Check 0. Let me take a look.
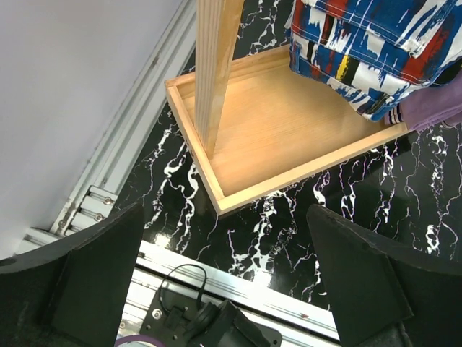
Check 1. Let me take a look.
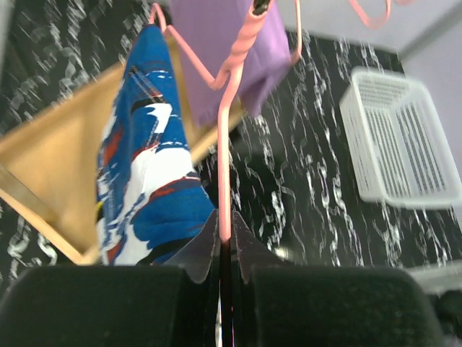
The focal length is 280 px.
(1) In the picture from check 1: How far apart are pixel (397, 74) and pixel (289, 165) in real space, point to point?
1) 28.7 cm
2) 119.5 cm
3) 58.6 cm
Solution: 3
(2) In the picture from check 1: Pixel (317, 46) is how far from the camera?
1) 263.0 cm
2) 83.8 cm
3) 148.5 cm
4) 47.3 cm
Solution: 2
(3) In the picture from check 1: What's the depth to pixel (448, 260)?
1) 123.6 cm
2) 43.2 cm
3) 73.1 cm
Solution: 3
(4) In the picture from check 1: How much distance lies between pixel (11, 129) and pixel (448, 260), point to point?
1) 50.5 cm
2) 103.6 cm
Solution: 2
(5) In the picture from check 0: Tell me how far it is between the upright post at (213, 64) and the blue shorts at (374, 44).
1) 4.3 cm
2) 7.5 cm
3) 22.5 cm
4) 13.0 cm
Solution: 3
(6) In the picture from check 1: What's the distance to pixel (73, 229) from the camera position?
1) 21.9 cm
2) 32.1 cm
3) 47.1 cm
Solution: 3
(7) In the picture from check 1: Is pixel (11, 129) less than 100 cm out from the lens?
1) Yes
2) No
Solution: 1
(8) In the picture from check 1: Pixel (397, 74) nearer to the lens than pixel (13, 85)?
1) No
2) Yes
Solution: 1
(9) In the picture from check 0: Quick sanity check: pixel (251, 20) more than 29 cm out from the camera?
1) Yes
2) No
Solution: 1
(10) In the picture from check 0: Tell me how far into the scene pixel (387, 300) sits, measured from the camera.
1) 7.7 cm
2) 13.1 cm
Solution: 1
